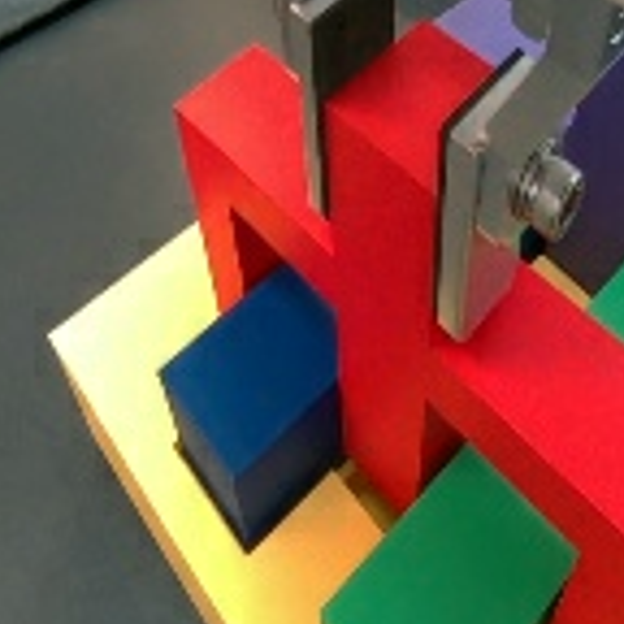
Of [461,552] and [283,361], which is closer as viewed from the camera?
[461,552]

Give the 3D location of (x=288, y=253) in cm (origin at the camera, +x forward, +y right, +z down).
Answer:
(17.8, -0.6, -1.1)

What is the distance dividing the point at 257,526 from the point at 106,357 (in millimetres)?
75

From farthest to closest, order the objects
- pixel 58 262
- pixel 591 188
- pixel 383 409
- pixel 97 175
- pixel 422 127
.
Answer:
pixel 97 175, pixel 58 262, pixel 591 188, pixel 383 409, pixel 422 127

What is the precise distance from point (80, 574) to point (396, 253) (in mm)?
176

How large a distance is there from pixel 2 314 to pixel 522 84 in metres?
0.281

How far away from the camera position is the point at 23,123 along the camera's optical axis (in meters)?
0.391

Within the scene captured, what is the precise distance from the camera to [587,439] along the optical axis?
0.131 metres

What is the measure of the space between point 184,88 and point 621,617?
1.084 ft

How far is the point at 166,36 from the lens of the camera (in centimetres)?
42.5

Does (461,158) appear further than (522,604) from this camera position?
No

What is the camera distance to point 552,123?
0.103 m

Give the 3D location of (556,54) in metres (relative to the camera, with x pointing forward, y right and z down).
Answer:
(0.100, 0.037, -0.029)

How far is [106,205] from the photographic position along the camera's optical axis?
0.355m

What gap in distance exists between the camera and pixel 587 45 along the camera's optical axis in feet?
0.312

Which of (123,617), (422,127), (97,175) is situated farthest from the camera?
(97,175)

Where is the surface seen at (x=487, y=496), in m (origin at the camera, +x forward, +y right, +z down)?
(0.168, 0.045, 0.035)

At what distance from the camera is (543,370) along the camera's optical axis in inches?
5.53

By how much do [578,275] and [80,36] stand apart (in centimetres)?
32.5

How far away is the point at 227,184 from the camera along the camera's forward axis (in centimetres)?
18.8

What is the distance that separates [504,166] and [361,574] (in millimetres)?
87

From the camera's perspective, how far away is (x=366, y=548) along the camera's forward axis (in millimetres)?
194

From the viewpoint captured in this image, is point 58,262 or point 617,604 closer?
point 617,604
